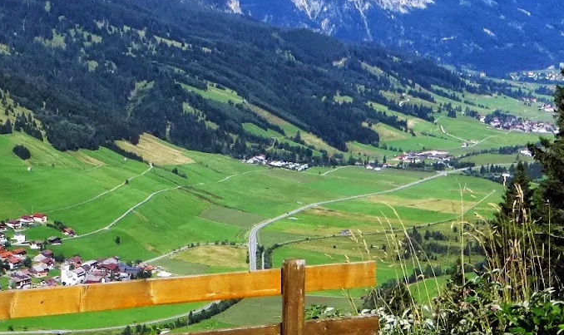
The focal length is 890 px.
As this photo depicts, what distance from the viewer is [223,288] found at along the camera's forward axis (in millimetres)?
7074

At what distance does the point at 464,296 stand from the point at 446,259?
2.49 m

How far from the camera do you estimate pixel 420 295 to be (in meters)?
12.2

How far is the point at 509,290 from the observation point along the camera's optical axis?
389 inches

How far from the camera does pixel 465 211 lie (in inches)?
436

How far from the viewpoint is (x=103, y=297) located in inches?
259

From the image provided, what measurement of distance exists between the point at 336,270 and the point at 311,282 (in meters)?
0.37

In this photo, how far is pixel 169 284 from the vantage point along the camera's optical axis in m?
6.83

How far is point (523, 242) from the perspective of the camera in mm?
11278

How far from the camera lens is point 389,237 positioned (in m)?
10.3

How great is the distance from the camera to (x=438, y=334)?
9452mm

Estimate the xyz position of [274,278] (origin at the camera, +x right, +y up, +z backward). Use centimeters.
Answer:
(-7, -92, -737)

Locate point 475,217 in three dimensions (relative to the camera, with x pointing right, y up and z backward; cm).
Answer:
(245, -66, -1183)

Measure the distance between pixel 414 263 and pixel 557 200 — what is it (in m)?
34.3

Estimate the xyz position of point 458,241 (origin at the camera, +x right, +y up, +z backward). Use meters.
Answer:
(1.98, -0.86, -10.44)
